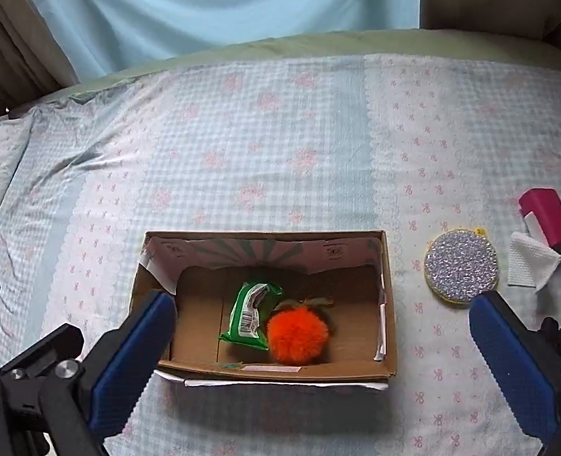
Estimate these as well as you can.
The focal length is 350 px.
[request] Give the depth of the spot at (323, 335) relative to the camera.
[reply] The depth is 15.9 in.
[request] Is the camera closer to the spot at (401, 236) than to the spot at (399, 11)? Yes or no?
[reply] yes
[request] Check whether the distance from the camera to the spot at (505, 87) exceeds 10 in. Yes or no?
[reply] yes
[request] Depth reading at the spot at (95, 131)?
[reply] The depth is 29.9 in.
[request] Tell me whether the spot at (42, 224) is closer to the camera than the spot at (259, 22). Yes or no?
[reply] yes
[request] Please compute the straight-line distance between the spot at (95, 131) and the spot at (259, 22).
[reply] Around 23.3 in, point to point.
